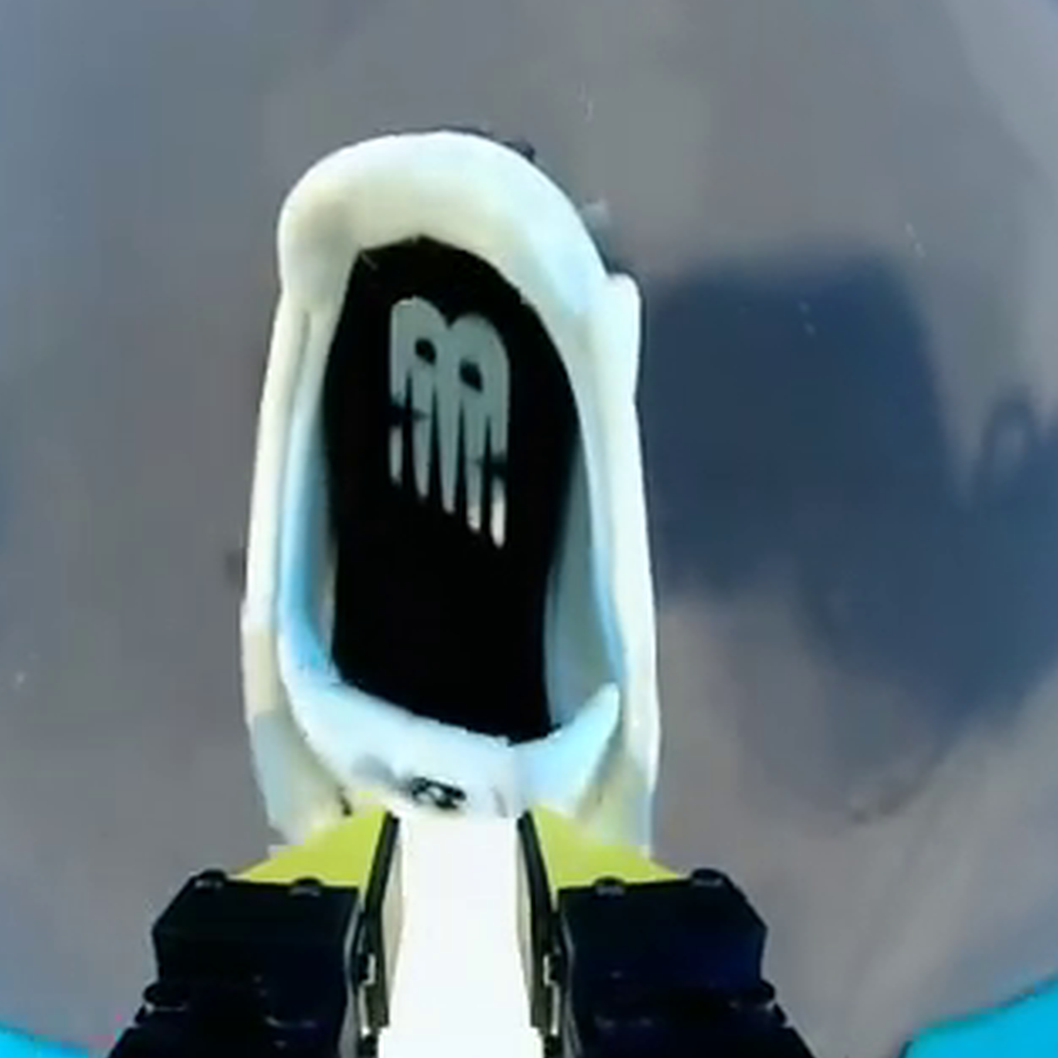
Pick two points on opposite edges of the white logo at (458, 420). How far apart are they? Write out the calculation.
Actual span: about 2.4 cm
Endpoints: (403, 420), (505, 420)
Span in the image = 505 - 403 = 102 px
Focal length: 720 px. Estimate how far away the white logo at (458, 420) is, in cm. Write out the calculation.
Depth = focal length * actual span / span in the image = 720 * 2.4 / 102 = 16.9 cm
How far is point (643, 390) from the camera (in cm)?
20.5
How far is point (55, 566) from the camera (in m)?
0.23
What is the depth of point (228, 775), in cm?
24.0
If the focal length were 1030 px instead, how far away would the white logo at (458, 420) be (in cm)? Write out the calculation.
Depth = focal length * actual span / span in the image = 1030 * 2.4 / 102 = 24.2 cm
